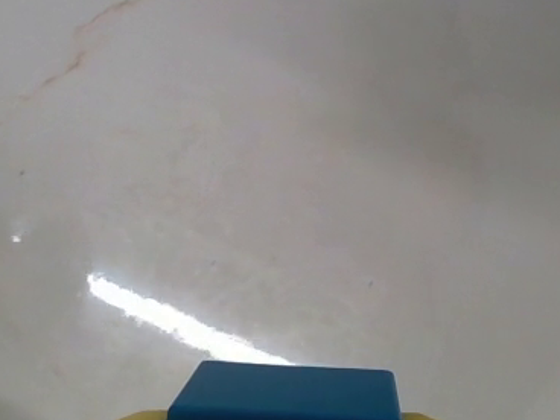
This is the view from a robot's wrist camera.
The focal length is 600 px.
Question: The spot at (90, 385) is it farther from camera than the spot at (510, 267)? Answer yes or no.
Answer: Yes.

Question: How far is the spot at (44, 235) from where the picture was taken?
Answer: 0.175 m.

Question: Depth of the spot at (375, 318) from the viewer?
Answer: 0.163 m.

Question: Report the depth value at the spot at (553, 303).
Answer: 0.153 m.

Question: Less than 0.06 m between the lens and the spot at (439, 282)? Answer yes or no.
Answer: No.

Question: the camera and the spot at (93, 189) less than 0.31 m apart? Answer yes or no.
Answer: Yes.

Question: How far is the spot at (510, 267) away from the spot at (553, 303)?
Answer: 0.015 m.

